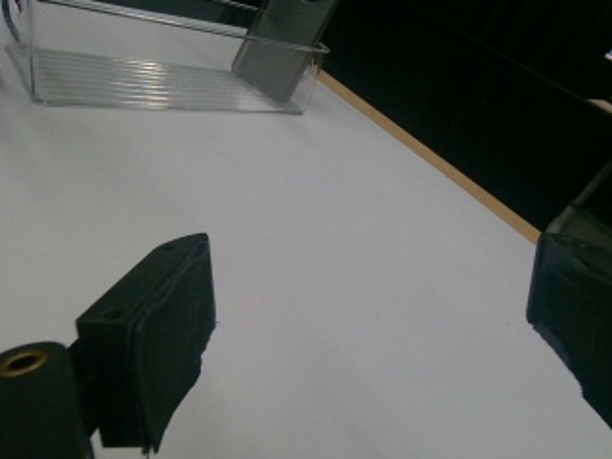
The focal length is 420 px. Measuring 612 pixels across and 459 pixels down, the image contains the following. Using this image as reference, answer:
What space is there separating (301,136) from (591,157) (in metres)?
1.543

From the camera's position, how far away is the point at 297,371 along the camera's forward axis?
205 millimetres

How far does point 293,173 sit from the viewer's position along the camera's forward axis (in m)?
0.353

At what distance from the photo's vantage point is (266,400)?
0.188 metres

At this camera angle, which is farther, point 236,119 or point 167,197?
point 236,119

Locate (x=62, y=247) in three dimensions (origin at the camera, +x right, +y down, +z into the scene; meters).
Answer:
(-0.122, 0.009, 0.217)

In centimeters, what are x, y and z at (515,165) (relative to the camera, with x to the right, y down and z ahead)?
(99.2, -30.4, 190.2)

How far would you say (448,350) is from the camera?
251 millimetres

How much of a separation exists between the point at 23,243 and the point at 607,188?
1756mm

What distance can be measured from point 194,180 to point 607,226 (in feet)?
5.492

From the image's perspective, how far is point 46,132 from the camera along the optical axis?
0.928 feet

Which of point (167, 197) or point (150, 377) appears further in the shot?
point (167, 197)

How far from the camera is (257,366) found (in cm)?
20.0

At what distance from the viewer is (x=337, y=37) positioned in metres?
1.542

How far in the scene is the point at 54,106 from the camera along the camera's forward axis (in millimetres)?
309

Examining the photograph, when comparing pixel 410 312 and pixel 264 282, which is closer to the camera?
pixel 264 282

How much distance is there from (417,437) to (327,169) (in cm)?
24.3
